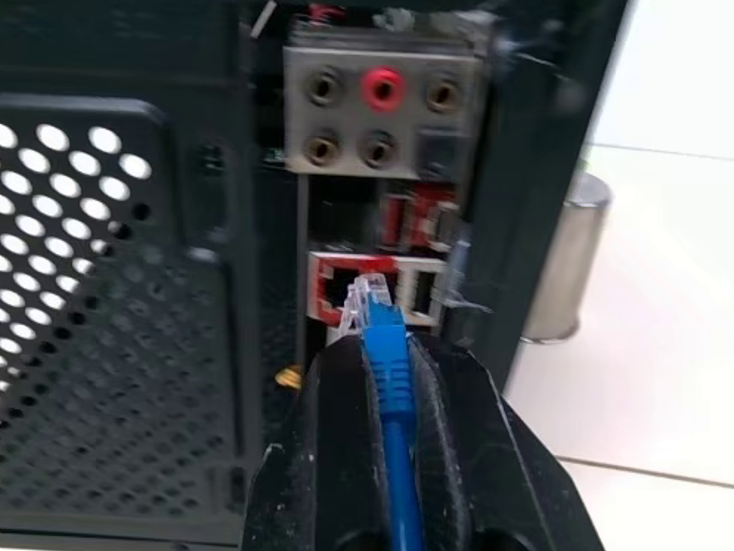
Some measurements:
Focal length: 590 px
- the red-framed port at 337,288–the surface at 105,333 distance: 63 millimeters
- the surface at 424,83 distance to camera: 124 millimeters
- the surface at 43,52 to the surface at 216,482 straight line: 139 millimeters
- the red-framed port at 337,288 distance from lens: 149 millimeters
